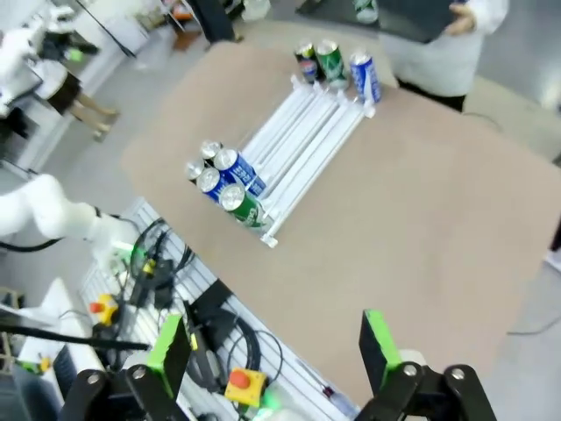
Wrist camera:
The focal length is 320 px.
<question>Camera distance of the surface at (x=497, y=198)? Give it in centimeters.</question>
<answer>Estimated at 50.7 centimeters.</answer>
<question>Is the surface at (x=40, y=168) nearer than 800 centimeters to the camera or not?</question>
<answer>Yep.</answer>
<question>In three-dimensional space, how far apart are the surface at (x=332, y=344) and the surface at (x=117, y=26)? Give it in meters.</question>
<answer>Close to 4.056 meters.</answer>
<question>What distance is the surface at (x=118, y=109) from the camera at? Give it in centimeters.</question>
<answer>Its depth is about 308.6 centimeters.</answer>
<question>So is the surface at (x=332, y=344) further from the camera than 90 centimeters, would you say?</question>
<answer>Nope.</answer>
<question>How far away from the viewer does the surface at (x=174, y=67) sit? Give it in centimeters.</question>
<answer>About 287.1 centimeters from the camera.</answer>
